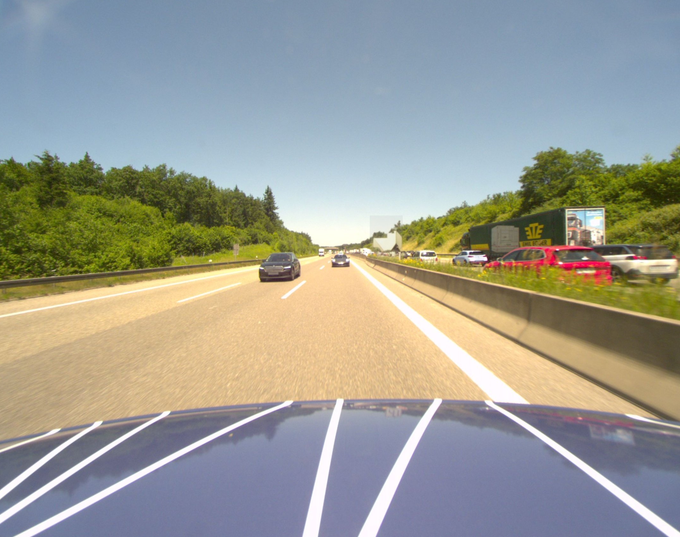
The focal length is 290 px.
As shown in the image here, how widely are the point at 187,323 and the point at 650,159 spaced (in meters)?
46.3

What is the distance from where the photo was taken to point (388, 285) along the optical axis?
1388 centimetres

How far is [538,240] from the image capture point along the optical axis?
68.6 feet

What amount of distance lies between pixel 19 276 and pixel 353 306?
18.1 m

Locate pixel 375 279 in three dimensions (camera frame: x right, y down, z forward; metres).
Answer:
(2.09, 0.61, 17.13)

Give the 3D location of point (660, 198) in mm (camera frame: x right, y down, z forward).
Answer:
(30982, -6839, 27663)

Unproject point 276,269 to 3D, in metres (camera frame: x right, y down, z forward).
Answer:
(-3.48, 0.04, 15.70)

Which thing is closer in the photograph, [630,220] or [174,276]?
[174,276]

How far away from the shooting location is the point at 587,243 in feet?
58.5

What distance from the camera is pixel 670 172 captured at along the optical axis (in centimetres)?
2613

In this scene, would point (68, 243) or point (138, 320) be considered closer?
point (138, 320)

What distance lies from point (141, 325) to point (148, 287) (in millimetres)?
10176

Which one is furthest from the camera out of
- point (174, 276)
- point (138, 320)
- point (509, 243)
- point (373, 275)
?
point (509, 243)

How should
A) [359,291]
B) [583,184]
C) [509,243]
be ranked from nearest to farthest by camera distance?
[359,291], [509,243], [583,184]

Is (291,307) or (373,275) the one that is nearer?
(291,307)

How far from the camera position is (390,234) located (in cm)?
2374

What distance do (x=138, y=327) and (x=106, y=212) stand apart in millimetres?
63661

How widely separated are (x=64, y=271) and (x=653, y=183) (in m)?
49.8

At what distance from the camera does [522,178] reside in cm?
4958

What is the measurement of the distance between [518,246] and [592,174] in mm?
28569

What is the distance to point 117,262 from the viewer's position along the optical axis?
2219 cm

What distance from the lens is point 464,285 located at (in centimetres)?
697

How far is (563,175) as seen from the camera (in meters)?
45.6
